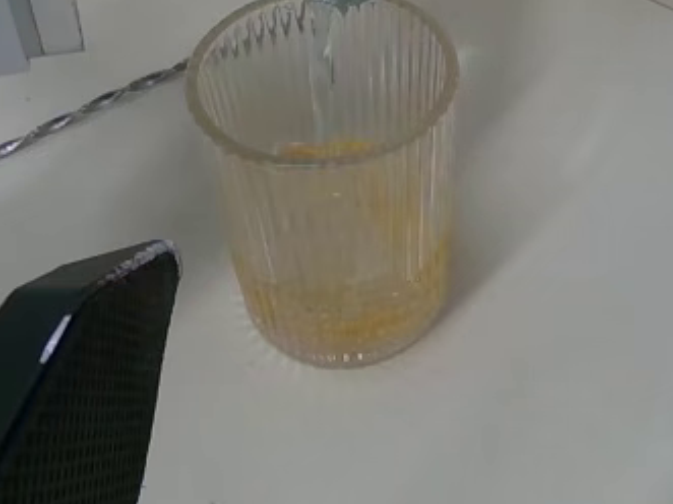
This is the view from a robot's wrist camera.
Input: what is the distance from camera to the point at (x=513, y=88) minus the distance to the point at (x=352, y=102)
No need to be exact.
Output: The camera's distance to the point at (x=513, y=88) is greater than its distance to the point at (x=352, y=102) by 8 cm.
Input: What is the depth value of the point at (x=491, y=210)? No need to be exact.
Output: The distance between the camera and the point at (x=491, y=210) comes out to 28 cm.
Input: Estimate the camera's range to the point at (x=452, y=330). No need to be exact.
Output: The point at (x=452, y=330) is at a depth of 25 cm.
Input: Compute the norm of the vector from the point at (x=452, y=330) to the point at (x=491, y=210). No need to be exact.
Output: Measured in 3D, the distance from the point at (x=452, y=330) to the point at (x=491, y=210) is 5 cm.
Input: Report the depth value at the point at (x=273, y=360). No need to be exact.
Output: In camera coordinates, the point at (x=273, y=360) has a depth of 25 cm.
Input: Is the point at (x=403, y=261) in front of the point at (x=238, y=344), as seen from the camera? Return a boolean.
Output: true
